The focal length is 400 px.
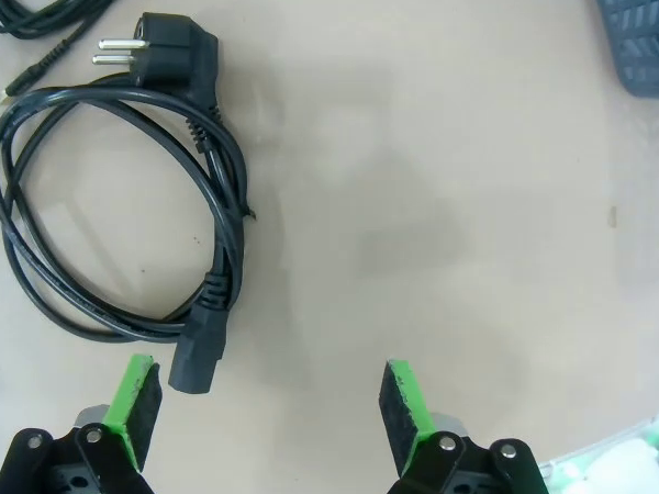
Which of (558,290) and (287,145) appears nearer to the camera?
(287,145)

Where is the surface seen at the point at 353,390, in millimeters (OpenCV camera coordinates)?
(14, 83, 222)

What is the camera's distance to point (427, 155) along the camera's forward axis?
18.2 cm

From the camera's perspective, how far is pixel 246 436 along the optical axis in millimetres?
235

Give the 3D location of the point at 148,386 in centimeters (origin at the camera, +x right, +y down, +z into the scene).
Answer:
(-5.8, 4.4, 11.3)

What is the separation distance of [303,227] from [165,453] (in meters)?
0.196

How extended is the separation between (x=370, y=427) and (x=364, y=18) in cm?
22.8

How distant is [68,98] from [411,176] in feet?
0.528

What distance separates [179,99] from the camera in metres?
0.146

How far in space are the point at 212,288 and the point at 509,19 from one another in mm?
194

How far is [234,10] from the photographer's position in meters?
0.162

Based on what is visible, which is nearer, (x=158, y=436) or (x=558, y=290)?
(x=558, y=290)

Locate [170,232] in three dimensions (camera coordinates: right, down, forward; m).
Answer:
(-0.081, -0.008, 0.195)

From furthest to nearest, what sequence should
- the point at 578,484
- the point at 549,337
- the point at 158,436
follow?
the point at 578,484
the point at 158,436
the point at 549,337

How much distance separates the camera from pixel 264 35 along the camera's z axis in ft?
0.545

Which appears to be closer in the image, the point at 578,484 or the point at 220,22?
the point at 220,22

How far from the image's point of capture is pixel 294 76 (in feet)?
0.564

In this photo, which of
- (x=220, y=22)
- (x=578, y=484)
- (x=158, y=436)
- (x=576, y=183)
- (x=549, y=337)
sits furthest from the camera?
(x=578, y=484)

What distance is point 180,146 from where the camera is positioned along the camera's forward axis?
0.540ft

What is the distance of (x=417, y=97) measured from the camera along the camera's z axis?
0.174 meters

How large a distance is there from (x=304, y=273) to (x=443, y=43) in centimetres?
13.2

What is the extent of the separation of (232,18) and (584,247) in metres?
0.220

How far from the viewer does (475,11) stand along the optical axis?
0.526ft
